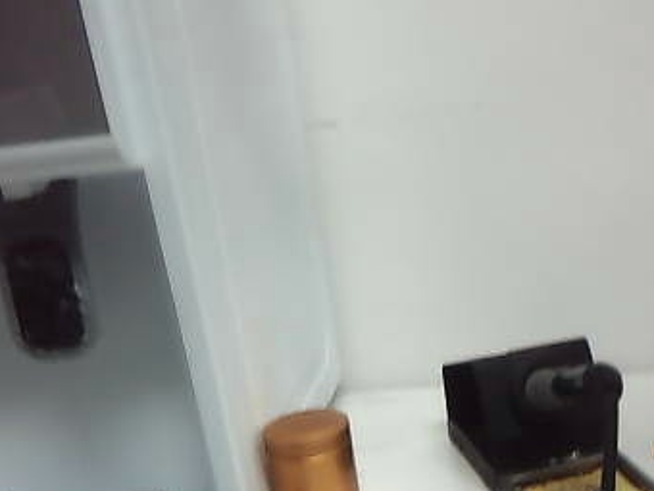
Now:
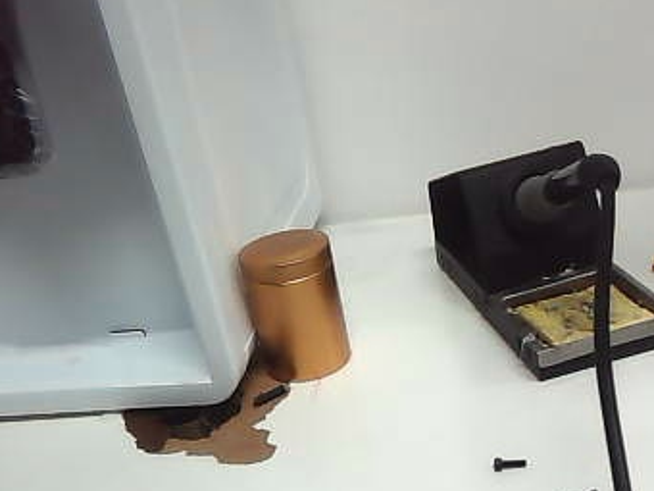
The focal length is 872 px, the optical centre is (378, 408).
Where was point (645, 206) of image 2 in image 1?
[646, 393]
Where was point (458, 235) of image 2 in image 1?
[470, 417]
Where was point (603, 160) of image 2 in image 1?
[607, 373]
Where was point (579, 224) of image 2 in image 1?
[585, 413]
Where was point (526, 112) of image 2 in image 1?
[534, 300]
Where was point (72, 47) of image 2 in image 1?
[126, 247]
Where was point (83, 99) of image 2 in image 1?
[132, 290]
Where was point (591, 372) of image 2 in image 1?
out of view
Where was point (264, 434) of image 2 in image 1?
out of view
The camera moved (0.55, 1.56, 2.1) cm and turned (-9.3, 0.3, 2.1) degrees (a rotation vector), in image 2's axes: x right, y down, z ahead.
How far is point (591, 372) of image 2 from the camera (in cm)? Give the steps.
Same point in image 1: out of view, so can't triangulate
Depth ~ 41.1 cm
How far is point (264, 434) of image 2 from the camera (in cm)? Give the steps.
Same point in image 1: out of view, so can't triangulate
Depth ~ 40.9 cm
